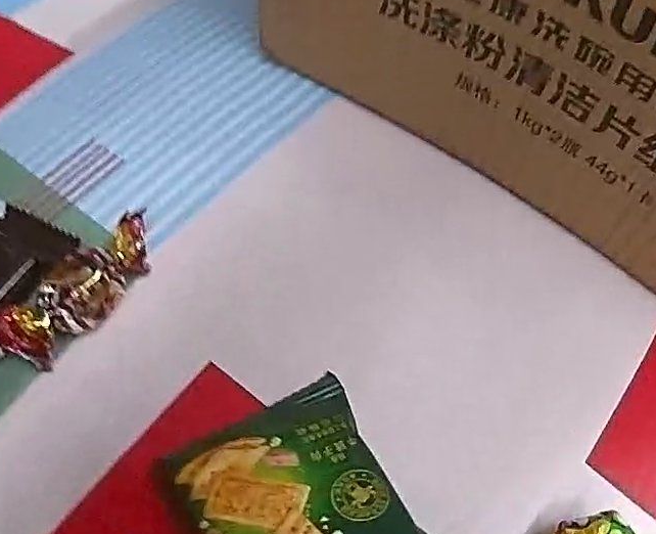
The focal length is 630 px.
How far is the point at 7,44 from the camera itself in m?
0.26

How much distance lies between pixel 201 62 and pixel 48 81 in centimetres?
6.6

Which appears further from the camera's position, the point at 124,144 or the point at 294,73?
the point at 294,73

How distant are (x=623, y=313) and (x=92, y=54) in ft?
0.77

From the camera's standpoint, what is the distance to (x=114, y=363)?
6.91 inches

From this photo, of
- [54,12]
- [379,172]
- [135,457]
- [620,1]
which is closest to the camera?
[620,1]

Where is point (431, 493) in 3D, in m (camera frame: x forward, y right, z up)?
(0.161, 0.029, -0.060)

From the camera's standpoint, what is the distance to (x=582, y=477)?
0.545ft

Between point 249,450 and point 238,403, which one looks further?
point 238,403

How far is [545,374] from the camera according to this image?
0.18 m

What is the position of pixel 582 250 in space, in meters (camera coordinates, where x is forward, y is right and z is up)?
(0.210, 0.089, 0.009)

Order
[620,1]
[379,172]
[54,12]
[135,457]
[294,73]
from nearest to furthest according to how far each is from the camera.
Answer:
[620,1] → [135,457] → [379,172] → [294,73] → [54,12]

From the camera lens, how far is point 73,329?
0.17 meters

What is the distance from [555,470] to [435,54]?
0.434 ft

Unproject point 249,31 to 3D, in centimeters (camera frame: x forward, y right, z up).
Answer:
(26.3, -3.2, 10.5)

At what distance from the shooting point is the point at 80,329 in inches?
6.93

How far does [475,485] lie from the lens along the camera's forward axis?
0.16m

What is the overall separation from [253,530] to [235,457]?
0.02 m

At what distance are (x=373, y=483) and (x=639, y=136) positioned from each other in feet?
0.40

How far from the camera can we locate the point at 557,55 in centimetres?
16.5

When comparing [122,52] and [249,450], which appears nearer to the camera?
[249,450]

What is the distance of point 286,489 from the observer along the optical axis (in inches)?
5.58

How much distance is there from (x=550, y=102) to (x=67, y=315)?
15.4 centimetres
